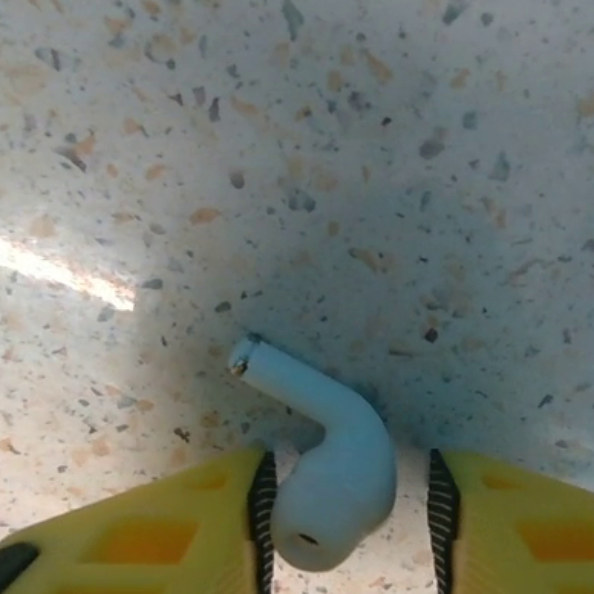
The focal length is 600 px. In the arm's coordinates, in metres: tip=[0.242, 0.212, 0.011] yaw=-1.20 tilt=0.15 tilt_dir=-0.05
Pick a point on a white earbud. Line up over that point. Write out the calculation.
White earbud: at (336, 496)
Where the gripper would land: (352, 481)
Gap right in the image ≈ -0.003 m
Gap up in the image ≈ 0.006 m (measured parallel to the ground, though from here the point appears below the landing spot)
Image right, in the arm's axes = (cos(yaw), sin(yaw)) = (cos(-1.20), sin(-1.20)) = (0.362, -0.932)
Image up, in the arm's axes = (-sin(yaw), cos(yaw)) = (0.932, 0.362)
Move = gap right × image right + gap up × image up = -0.003 × (0.362, -0.932) + 0.006 × (0.932, 0.362) = (0.005, 0.005) m
Goal = tip + move = (0.242, 0.212) + (0.005, 0.005) = (0.247, 0.217) m
Distance to move = √(0.005² + 0.005²) = 0.007 m
Lined up before the move (within 0.02 m)? 0.007 < 0.02, so yes
